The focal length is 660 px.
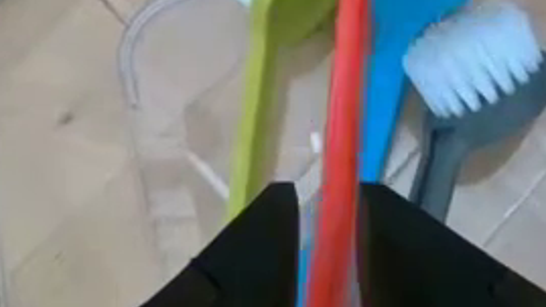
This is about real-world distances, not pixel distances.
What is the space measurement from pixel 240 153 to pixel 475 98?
0.073 meters

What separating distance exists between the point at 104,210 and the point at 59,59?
0.061 meters

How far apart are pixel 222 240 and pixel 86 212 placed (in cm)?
15.2

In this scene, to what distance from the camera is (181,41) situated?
232 mm

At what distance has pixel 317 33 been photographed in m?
0.221

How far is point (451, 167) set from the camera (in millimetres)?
199

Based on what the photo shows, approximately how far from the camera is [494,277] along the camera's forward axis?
75 mm

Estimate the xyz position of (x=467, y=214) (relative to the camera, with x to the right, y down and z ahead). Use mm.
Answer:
(58, 18, 200)

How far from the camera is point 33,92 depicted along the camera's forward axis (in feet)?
0.781

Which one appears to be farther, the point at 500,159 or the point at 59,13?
the point at 59,13

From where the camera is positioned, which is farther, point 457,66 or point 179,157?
point 179,157

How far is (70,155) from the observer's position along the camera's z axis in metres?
0.229

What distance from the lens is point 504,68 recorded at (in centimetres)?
18.2

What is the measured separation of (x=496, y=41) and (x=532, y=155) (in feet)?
0.133

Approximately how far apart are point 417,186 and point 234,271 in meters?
0.133

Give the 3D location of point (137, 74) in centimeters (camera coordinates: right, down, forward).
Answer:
(-4.9, -2.8, 23.2)

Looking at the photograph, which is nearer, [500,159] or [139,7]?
[500,159]

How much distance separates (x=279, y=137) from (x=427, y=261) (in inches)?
5.46

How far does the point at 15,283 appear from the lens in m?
0.222

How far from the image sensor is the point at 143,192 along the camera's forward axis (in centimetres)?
22.1

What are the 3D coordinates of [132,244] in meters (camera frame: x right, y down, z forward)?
(-0.046, 0.030, 0.217)
